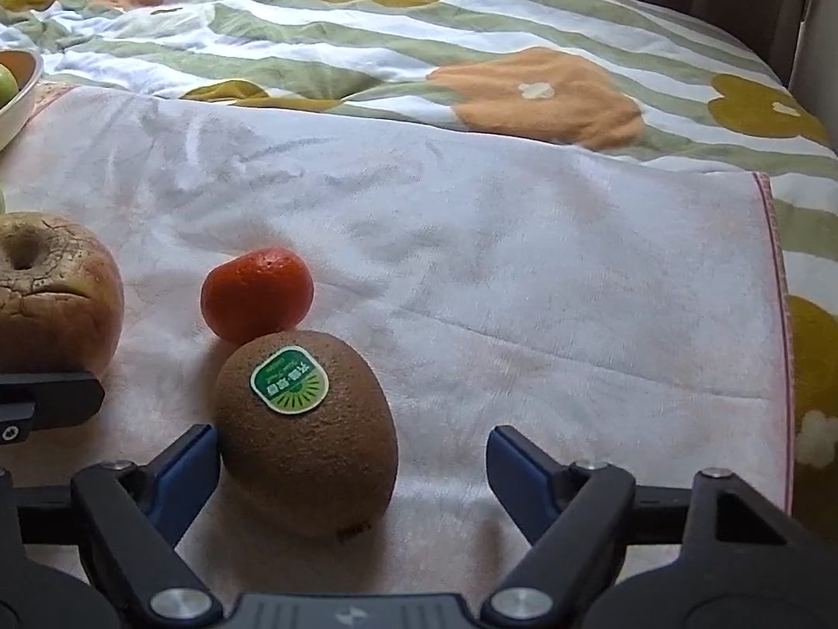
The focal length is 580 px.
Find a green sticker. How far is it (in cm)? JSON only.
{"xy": [291, 381], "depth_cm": 15.3}
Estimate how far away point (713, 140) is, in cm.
61.6
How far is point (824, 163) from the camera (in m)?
0.527
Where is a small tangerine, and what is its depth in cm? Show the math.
Location: (257, 295)
Edge pixels: (201, 313), (312, 276)
Size in pixels = sqrt((312 - 201)**2 + (313 - 276)**2) = 117 px
Real size ~ 4.1 cm
Depth = focal length * real size / size in pixels = 580 * 4.1 / 117 = 20.3 cm
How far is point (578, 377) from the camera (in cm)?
18.8
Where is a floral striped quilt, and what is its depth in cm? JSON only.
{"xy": [420, 22], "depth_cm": 86.6}
